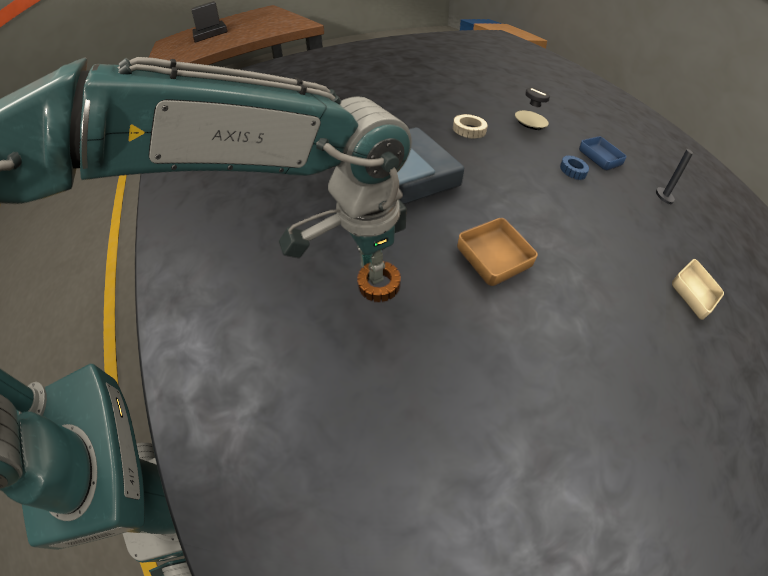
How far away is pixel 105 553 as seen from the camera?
846 millimetres

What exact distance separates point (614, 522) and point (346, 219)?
0.505 m

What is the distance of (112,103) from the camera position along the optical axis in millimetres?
148

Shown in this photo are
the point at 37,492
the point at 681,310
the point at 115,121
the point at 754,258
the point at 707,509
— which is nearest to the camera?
the point at 115,121

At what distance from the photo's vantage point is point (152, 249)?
23.99 inches

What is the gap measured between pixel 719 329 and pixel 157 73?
88.2 cm

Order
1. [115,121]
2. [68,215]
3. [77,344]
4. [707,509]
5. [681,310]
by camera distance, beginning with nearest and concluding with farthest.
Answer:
[115,121] < [707,509] < [681,310] < [77,344] < [68,215]

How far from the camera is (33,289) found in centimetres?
163.0

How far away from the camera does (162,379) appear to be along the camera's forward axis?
454 mm

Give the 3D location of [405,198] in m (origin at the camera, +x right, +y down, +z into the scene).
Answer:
(0.039, -0.163, 0.640)

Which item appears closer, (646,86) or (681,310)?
(681,310)

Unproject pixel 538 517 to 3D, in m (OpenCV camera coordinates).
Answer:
(0.186, 0.277, 0.344)

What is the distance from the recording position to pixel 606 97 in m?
1.048

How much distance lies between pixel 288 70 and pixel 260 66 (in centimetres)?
17.4

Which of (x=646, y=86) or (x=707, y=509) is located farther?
(x=646, y=86)

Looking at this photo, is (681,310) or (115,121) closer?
(115,121)

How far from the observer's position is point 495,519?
34.8 cm

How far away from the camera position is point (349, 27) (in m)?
3.984

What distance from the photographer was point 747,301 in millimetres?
509

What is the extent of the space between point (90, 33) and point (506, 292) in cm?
493.7

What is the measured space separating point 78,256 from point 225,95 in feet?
8.217

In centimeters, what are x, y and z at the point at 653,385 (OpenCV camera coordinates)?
(41.5, 15.0, 43.0)

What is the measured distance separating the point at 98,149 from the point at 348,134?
0.188 meters
